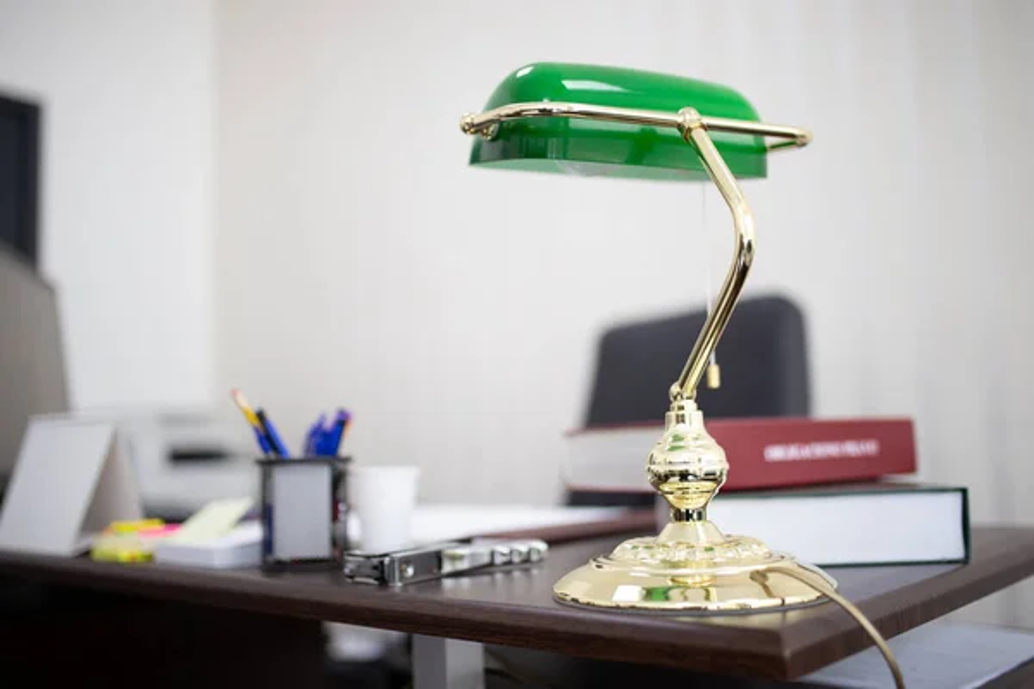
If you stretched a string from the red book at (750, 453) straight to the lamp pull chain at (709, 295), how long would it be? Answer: 13.6 centimetres
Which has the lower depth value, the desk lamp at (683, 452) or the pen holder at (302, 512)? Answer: the desk lamp
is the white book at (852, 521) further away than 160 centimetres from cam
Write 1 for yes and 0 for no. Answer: 0
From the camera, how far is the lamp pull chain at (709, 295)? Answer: 114.2 centimetres
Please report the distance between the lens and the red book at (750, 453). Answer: 117.5 centimetres
